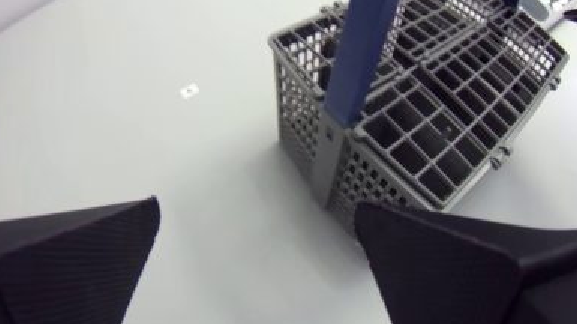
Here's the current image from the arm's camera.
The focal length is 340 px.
Going by depth from the camera, is point column 281, row 234 the nearer one relative to point column 195, row 14? Write 1 for yes and 0 for no. 1
Give me the range from the camera to point column 355, row 138. No need to be exact. 17 cm
Could you work out the distance between point column 403, row 78 and point column 334, row 278? No need to be exact. 15 cm
how far between point column 281, row 234 and point column 174, row 87
No need to be exact. 19 cm
Checking: how far is point column 331, row 176 from my camera right now? No need to be exact. 22 cm
